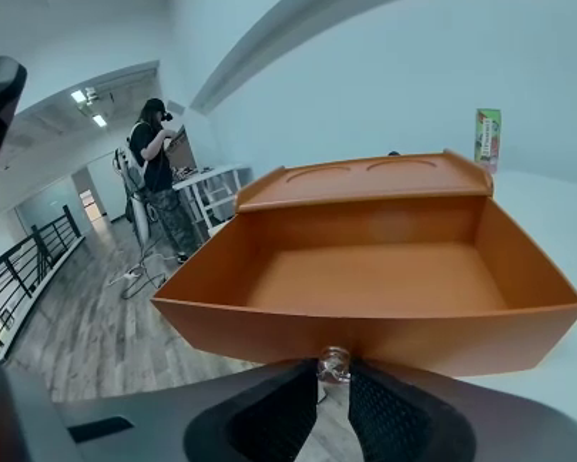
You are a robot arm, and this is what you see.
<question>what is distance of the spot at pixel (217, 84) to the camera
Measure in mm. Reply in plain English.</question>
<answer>In this image, the depth of the spot at pixel (217, 84) is roughly 1750 millimeters.</answer>
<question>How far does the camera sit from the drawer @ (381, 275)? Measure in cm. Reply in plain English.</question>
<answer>The depth of the drawer @ (381, 275) is 15.4 centimeters.</answer>
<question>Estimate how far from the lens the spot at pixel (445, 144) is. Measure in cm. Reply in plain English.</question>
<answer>Along the camera's viewing axis, the spot at pixel (445, 144) is 59.7 centimeters out.</answer>
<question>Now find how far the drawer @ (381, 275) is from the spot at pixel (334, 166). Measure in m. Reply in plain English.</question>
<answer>distance from the spot at pixel (334, 166) to the drawer @ (381, 275) is roughly 0.183 meters</answer>
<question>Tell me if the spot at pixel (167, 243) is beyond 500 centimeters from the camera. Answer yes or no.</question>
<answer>No</answer>
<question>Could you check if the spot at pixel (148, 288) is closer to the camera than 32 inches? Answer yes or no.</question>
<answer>No</answer>
